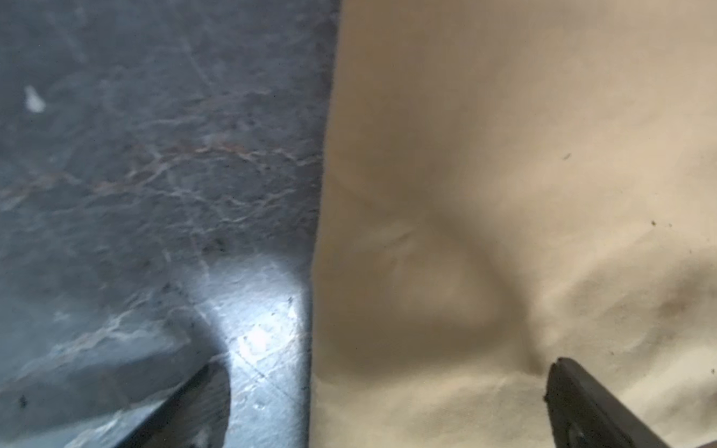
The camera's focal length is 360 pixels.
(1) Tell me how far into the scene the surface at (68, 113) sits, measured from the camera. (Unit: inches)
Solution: 2.9 in.
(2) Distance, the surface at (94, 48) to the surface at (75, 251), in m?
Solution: Around 0.040 m, point to point.
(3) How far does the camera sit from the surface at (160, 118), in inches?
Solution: Looks like 3.1 in.
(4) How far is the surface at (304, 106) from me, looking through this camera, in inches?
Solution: It's 3.4 in away.
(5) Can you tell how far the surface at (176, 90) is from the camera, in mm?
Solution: Estimated at 78 mm.
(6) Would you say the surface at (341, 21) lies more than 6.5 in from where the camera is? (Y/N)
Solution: N.
